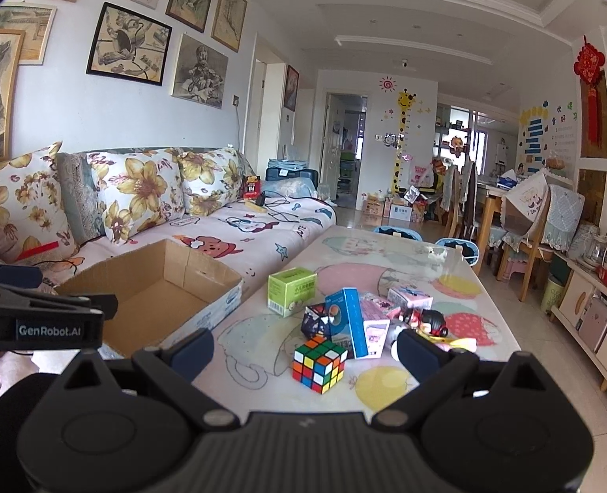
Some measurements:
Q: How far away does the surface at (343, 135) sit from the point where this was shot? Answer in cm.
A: 496 cm
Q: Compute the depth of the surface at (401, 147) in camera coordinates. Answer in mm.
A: 3939 mm
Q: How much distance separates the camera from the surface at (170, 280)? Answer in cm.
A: 58 cm
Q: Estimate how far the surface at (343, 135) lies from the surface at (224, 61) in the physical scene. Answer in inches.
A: 137 in
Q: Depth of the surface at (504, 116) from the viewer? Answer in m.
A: 3.64 m
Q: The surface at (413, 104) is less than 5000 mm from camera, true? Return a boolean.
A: true
